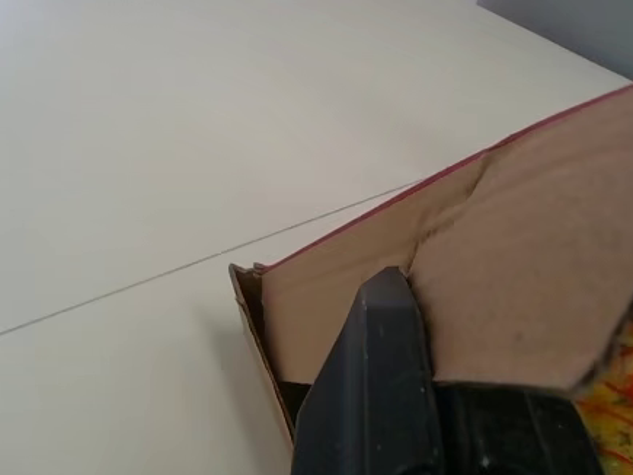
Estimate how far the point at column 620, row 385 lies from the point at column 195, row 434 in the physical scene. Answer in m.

Approximately 0.162 meters.

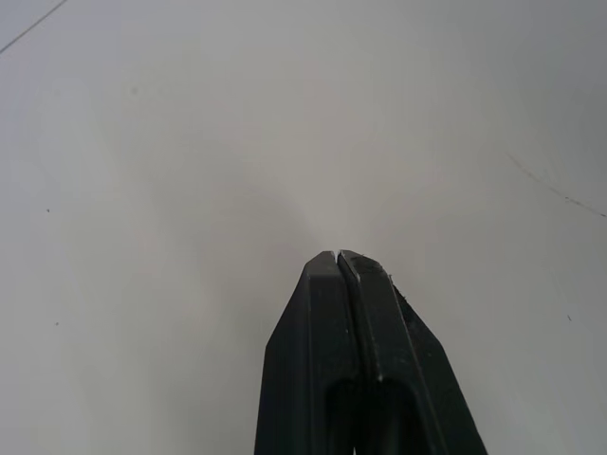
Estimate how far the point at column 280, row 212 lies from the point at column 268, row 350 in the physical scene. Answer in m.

Approximately 0.086 meters.

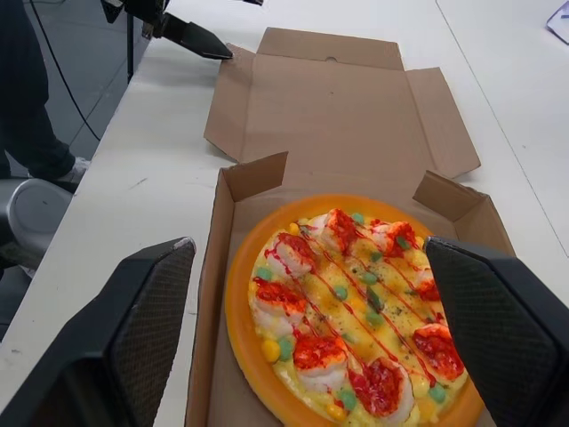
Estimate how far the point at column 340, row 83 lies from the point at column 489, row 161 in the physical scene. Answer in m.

Approximately 0.175 meters.

